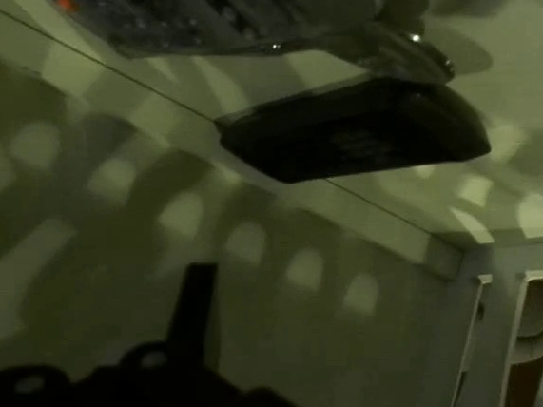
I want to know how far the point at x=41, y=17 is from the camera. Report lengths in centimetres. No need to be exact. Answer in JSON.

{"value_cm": 36}

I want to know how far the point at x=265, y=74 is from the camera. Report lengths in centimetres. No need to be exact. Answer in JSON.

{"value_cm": 34}

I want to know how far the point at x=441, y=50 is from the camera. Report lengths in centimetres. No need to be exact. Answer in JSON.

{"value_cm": 27}

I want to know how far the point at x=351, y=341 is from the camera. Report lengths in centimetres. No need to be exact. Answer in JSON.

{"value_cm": 44}

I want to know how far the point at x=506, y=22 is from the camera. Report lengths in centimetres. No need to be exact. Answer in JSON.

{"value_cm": 25}

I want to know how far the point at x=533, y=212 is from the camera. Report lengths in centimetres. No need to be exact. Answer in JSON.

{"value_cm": 39}

